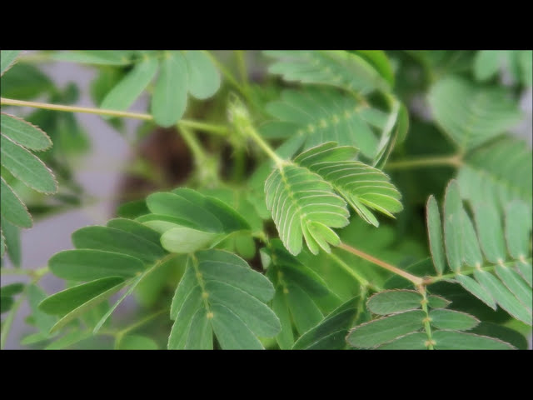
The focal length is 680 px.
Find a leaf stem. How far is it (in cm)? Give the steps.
Position in the image: (382, 264)
Opposite edges: (340, 244), (422, 283)
Size in pixels = √((422 − 340)² + (283 − 244)²) = 91 px
Physical size ≈ 1.2 cm
Distance = focal length × physical size ÷ size in pixels = 680 × 1.2 ÷ 91 = 9.0 cm
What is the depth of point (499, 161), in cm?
12.3
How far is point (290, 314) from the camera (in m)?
0.094
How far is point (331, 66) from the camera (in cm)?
11.6
